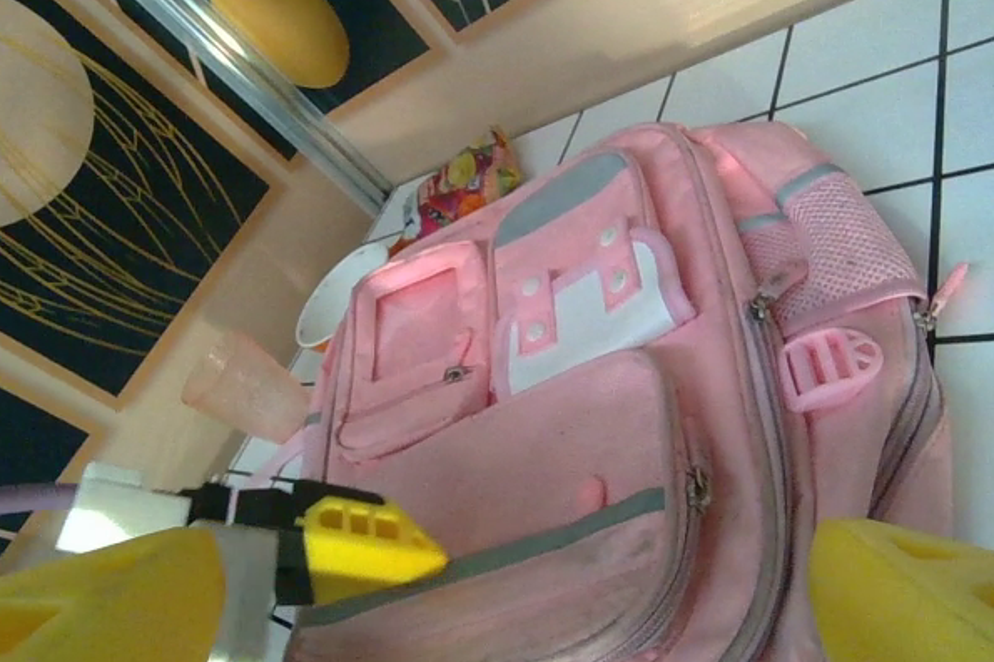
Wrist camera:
1. If this photo were rotated a quarter turn clockwise, which part would the pink buckle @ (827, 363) end up in, top or bottom?
Bottom.
2. Would a gripper nudging the pink buckle straight to the image's vertical midline push it left or right?
Left.
